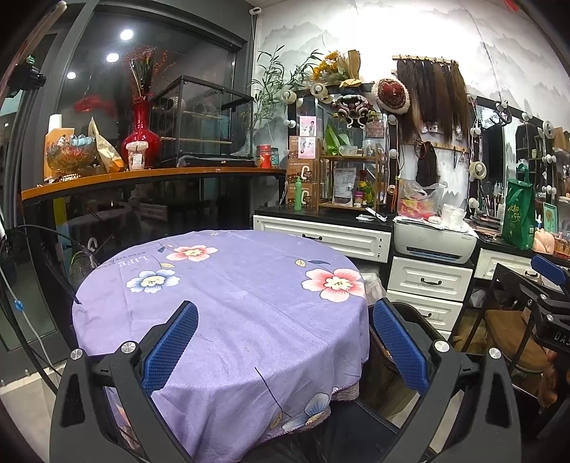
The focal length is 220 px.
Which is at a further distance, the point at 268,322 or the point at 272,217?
the point at 272,217

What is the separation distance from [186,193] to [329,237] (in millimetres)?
1693

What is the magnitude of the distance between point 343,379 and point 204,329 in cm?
25.4

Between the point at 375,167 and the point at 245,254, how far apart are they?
0.813m

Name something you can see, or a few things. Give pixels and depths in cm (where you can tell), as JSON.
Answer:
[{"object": "table", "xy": [228, 285], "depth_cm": 46.3}, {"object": "glass counter", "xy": [142, 203]}, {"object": "bin", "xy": [413, 320]}]

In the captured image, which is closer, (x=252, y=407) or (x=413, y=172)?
(x=252, y=407)

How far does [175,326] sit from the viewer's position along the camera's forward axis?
0.283ft

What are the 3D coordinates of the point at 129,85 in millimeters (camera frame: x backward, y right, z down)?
(-762, -885, -872)

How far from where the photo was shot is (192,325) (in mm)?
104

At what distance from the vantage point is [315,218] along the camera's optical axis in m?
1.115

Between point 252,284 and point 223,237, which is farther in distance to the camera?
point 223,237

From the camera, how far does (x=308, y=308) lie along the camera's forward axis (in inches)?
15.05

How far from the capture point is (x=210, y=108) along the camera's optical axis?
131.9 cm

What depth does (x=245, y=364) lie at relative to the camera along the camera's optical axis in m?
0.250

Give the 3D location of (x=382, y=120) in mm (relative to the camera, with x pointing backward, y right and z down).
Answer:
(-1106, 595, -726)

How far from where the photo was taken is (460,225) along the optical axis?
29.22 inches

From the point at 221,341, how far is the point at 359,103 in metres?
1.306

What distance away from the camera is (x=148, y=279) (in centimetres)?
46.0
